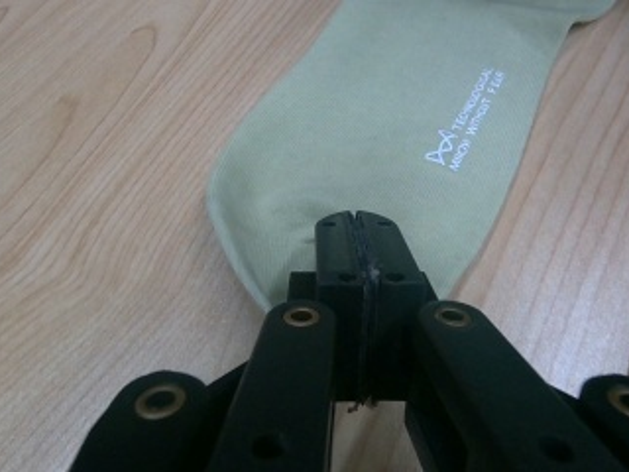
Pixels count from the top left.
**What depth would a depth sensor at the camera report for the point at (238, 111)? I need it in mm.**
141

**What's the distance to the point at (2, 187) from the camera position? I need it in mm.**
133

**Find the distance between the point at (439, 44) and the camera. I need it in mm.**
148

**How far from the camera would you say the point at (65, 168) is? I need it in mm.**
135

